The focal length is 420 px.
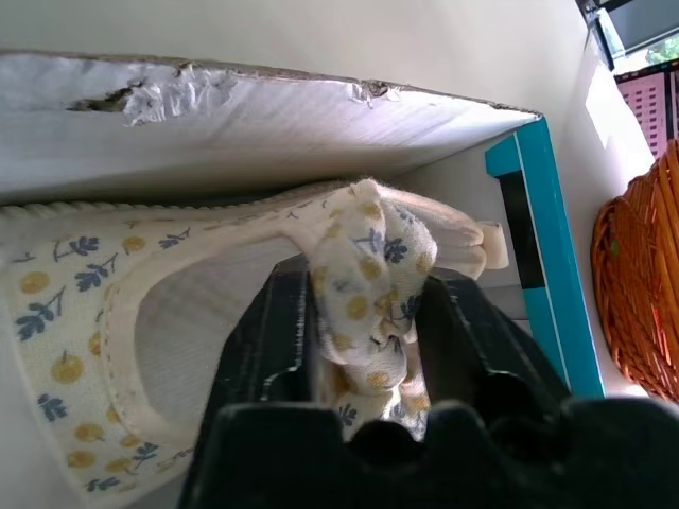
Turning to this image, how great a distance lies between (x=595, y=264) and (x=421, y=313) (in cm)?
33.0

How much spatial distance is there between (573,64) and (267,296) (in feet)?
1.62

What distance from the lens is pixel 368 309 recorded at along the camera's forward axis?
3.38 inches

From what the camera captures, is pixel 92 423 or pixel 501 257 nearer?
pixel 92 423

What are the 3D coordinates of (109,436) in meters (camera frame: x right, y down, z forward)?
(-0.056, 0.046, 0.104)

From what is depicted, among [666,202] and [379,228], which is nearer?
[379,228]

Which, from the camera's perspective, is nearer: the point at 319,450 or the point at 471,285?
the point at 319,450

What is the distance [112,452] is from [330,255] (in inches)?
3.08

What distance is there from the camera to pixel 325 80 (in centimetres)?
7.4

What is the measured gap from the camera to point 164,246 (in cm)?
11.1

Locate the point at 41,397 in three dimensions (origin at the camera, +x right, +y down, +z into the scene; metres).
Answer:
(-0.070, 0.034, 0.098)

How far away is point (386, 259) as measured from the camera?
8.8cm

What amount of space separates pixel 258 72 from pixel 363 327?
5.2 centimetres

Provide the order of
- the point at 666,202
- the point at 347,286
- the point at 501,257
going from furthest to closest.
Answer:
the point at 666,202 > the point at 501,257 > the point at 347,286

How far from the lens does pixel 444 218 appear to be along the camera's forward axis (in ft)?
0.47

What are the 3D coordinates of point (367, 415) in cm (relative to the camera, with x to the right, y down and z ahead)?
(0.7, 3.6, 9.4)

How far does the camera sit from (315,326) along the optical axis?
0.08m

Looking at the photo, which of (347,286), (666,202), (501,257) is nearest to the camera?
(347,286)

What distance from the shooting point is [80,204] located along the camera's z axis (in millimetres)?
110

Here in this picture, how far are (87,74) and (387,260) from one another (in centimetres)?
6.1

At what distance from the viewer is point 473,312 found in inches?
2.95

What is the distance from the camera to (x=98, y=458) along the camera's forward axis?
105 millimetres
